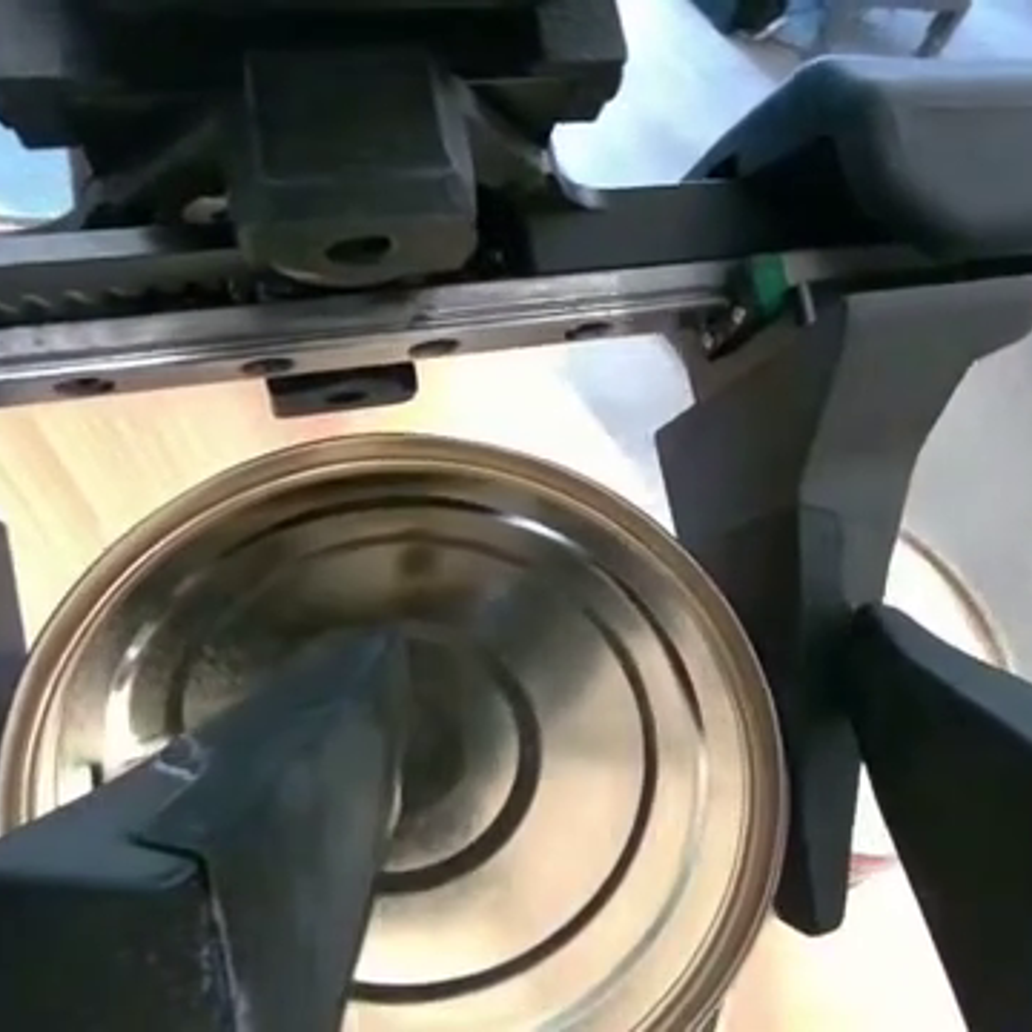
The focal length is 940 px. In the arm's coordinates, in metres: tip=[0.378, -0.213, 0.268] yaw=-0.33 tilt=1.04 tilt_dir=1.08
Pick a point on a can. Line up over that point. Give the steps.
Can: pixel (594, 778)
Where the gripper would land: (649, 675)
Error right in the picture ≈ -0.006 m
Error up in the picture ≈ -0.011 m
Picture right, in the arm's axes = (cos(yaw), sin(yaw)) = (cos(-0.33), sin(-0.33)) = (0.946, -0.324)
Picture up, in the arm's axes = (-sin(yaw), cos(yaw)) = (0.324, 0.946)
Move = error right × picture right + error up × picture up = -0.006 × (0.946, -0.324) + (-0.011) × (0.324, 0.946) = (-0.009, -0.008) m
Goal = tip + move = (0.378, -0.213) + (-0.009, -0.008) = (0.369, -0.221) m
Distance to move = √((-0.009)² + (-0.008)²) = 0.012 m
Lined up already (within 0.02 m)? 0.012 < 0.02, so yes
